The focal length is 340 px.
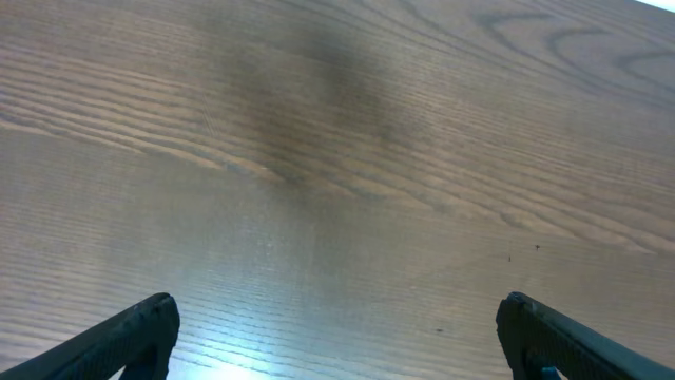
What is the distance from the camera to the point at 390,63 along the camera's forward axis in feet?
1.277

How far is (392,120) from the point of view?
14.86 inches

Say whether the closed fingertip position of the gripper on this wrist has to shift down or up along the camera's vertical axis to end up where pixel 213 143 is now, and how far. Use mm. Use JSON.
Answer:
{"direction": "up", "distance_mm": 81}

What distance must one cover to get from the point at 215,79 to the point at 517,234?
36.5 cm

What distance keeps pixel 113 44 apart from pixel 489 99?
41.2 cm

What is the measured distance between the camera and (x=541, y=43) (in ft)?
1.419

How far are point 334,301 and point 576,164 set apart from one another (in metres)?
0.332

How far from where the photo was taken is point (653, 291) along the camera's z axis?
1.305ft

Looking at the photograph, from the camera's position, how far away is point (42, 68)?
1.063 feet

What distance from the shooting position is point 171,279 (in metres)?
0.312

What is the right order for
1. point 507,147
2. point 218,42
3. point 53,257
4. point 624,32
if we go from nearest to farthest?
point 53,257 → point 218,42 → point 507,147 → point 624,32

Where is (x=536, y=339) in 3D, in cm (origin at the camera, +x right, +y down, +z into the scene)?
(4.5, 3.4, 7.9)

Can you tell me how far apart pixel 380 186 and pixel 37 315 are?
0.329 meters

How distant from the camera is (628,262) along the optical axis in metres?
0.399

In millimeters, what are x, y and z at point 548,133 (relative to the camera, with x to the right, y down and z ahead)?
(253, -69, 411)

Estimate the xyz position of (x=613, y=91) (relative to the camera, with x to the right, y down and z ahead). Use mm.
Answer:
(355, -129, 440)

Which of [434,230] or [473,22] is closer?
[434,230]

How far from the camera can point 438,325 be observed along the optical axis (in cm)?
34.7

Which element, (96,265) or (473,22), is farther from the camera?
(473,22)

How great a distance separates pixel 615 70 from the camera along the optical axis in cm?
44.6

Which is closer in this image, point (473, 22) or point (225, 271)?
point (225, 271)

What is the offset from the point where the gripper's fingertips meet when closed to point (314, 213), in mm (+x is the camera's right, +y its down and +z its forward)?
(-24, -10, 250)

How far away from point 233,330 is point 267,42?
294 millimetres

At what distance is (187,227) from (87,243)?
0.283ft

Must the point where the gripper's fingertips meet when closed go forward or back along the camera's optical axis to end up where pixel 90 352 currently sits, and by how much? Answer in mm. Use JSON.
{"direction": "back", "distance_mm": 32}

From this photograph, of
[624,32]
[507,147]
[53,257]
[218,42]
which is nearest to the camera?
[53,257]

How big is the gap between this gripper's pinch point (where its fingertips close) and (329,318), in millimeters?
252
